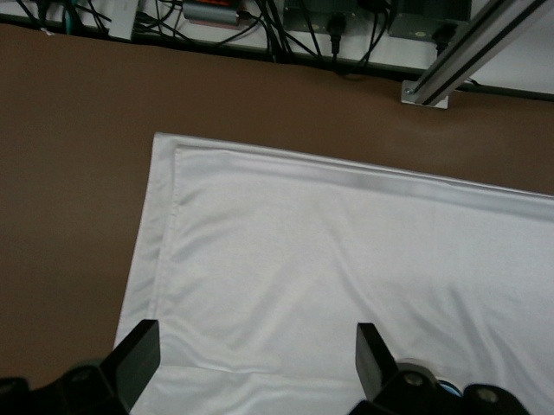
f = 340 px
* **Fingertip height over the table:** 38.1 cm
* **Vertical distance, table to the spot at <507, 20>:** 23.9 cm
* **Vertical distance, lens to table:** 55.1 cm
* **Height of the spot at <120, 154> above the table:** 0.0 cm
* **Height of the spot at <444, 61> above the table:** 11.6 cm
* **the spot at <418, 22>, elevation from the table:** 3.7 cm
